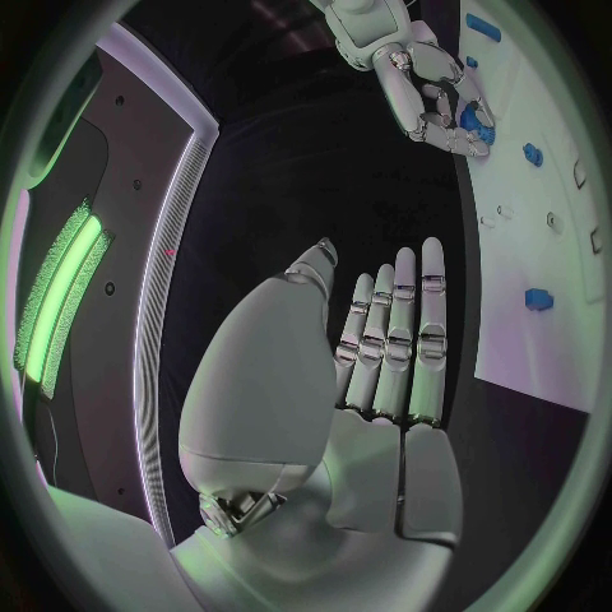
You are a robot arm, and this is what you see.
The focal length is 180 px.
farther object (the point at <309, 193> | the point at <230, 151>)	the point at <230, 151>
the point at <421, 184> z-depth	529mm
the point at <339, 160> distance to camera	662mm
